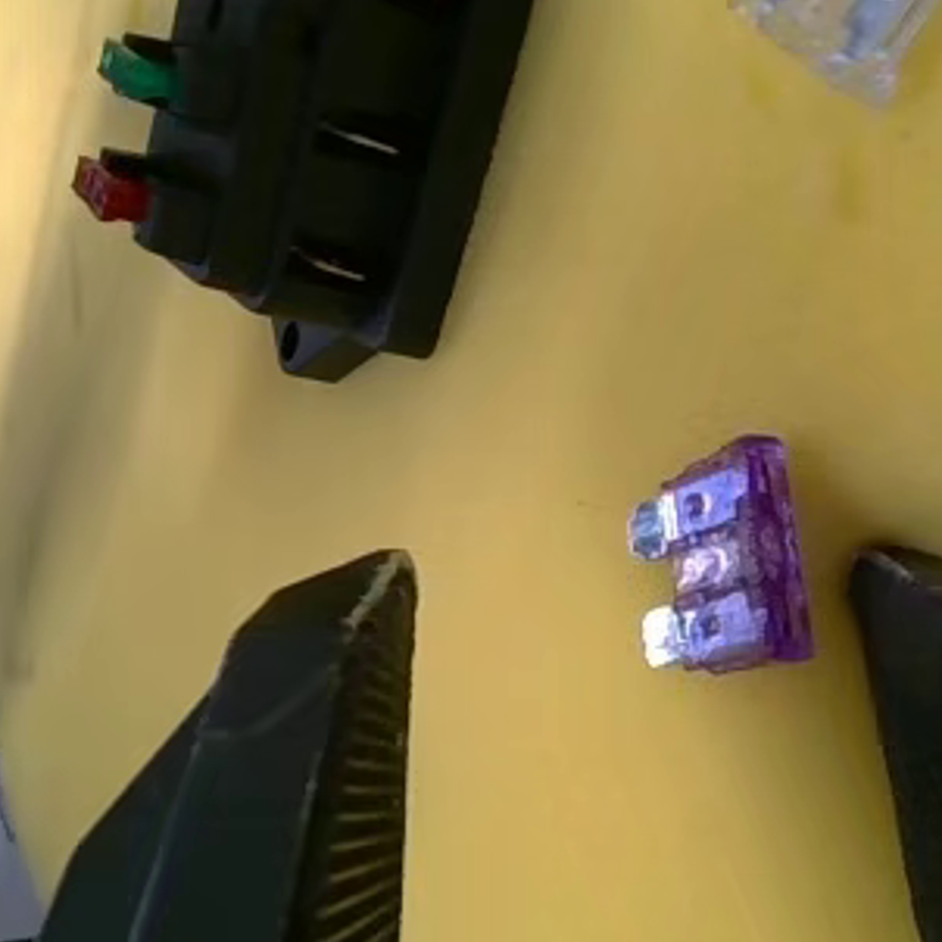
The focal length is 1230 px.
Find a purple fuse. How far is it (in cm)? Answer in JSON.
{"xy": [725, 525], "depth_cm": 10.1}
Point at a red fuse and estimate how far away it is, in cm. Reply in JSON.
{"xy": [113, 198], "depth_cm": 14.4}
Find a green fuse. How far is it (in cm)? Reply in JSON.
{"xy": [135, 76], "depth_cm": 14.7}
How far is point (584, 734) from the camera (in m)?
0.12
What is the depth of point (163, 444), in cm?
22.3
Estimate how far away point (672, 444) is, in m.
0.11
